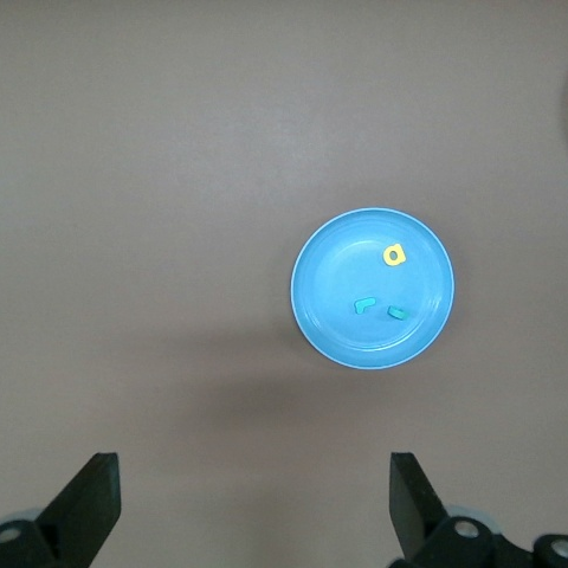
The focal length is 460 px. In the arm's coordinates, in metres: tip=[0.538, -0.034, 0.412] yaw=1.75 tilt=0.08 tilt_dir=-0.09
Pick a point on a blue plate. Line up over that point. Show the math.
Blue plate: pixel (369, 312)
Going straight down, the gripper lands at: (284, 282)
Error right in the picture ~ 0.106 m
Error up in the picture ~ -0.039 m
Picture right, in the arm's axes = (cos(yaw), sin(yaw)) = (cos(1.75), sin(1.75)) = (-0.178, 0.984)
Picture up, in the arm's axes = (-sin(yaw), cos(yaw)) = (-0.984, -0.178)
Move = error right * picture right + error up * picture up = 0.106 * (-0.178, 0.984) + (-0.039) * (-0.984, -0.178) = (0.020, 0.111) m
Goal = tip + move = (0.538, -0.034) + (0.020, 0.111) = (0.558, 0.077) m
Length of the move = sqrt(0.020**2 + 0.111**2) = 0.113 m
Lined up before moving (within 0.02 m)? 0.113 >= 0.02, so no
